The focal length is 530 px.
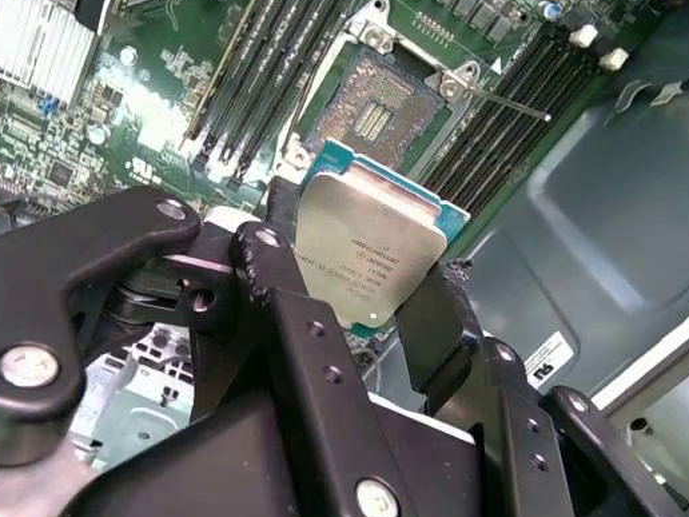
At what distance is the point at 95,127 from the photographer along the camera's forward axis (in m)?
0.27

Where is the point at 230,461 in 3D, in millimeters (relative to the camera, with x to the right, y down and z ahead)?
(-14, 25, 64)

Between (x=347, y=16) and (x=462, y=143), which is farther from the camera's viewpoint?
(x=462, y=143)

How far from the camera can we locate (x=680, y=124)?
0.743ft

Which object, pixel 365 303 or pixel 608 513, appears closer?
pixel 608 513

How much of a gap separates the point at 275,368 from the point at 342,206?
0.07m

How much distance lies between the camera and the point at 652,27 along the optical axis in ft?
0.87

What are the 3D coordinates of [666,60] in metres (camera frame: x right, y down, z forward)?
(0.147, -0.090, 0.248)

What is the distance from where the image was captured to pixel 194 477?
0.194 feet

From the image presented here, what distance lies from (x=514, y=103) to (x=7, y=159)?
272 millimetres

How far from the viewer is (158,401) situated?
0.26 meters

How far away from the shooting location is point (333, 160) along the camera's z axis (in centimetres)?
13.6

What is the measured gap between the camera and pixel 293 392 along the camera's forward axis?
0.07m

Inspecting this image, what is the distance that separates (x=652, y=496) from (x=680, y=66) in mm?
214

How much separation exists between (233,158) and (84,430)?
168mm

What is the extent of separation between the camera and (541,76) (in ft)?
0.89

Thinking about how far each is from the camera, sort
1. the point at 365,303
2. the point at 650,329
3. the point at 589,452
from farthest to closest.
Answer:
the point at 650,329 → the point at 365,303 → the point at 589,452

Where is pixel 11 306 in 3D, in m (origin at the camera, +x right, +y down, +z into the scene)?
(-0.041, 0.006, 0.063)

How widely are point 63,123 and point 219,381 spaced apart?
0.23 meters

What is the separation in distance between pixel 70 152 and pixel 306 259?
0.653 ft

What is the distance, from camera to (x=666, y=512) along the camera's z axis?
9.1cm

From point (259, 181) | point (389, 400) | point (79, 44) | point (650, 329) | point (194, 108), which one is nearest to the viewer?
point (650, 329)
